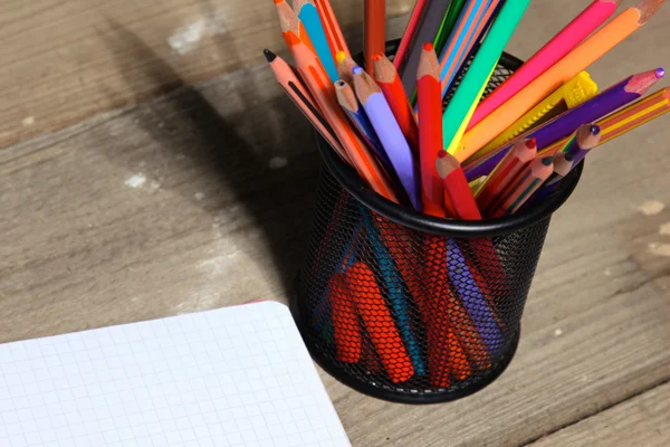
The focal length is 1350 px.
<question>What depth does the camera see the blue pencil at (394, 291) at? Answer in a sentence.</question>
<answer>The depth of the blue pencil at (394, 291) is 47.5 cm.</answer>
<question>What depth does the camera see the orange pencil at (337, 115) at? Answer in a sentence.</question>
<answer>The depth of the orange pencil at (337, 115) is 44.3 cm.</answer>
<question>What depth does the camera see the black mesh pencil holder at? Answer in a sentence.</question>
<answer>The depth of the black mesh pencil holder is 46.9 cm.</answer>
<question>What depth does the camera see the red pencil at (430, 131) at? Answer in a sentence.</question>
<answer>The depth of the red pencil at (430, 131) is 43.1 cm.</answer>
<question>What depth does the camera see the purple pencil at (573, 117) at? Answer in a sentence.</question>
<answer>The depth of the purple pencil at (573, 117) is 44.5 cm.</answer>
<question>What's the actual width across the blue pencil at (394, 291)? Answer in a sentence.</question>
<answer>The physical width of the blue pencil at (394, 291) comes out to 0.6 cm.</answer>
